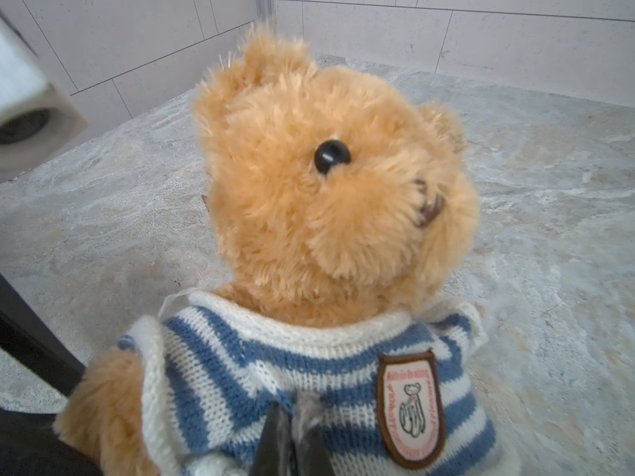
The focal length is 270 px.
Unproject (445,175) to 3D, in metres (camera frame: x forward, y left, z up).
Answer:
(0.097, -0.042, 0.019)

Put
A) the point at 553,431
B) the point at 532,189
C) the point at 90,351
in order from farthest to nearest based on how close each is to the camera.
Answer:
the point at 532,189 → the point at 90,351 → the point at 553,431

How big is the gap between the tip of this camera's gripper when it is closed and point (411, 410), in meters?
0.044

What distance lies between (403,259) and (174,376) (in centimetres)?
8.5

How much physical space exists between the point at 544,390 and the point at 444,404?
0.133 m

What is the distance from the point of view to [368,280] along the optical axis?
95mm

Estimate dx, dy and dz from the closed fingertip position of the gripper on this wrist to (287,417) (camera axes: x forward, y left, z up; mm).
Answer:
(-12, -3, 5)

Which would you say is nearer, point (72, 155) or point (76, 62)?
point (72, 155)

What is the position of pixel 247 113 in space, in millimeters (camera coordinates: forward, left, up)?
(107, 29, 46)

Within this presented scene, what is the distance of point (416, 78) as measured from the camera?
1.610 feet

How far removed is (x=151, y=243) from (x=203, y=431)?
239 millimetres

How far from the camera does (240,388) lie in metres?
0.084

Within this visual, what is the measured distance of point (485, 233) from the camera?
267 millimetres

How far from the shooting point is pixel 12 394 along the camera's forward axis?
16.8 cm

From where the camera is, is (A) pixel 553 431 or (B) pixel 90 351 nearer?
(A) pixel 553 431

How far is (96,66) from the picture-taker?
441 mm

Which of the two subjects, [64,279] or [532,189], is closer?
[64,279]

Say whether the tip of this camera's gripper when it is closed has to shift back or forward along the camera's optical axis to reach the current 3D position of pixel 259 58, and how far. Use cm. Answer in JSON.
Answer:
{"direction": "forward", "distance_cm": 2.7}

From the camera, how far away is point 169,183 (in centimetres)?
32.9

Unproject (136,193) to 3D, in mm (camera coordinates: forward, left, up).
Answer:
(317, 230, 52)

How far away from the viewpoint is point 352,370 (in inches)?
3.53

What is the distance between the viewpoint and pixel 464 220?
0.099 m

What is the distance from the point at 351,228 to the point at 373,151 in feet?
0.089

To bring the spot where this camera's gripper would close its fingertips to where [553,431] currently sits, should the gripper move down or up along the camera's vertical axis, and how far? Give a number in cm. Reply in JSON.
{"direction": "down", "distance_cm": 4.9}

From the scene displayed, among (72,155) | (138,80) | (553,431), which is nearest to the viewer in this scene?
(553,431)

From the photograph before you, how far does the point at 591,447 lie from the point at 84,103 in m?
0.712

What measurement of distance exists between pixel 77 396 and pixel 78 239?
0.893 feet
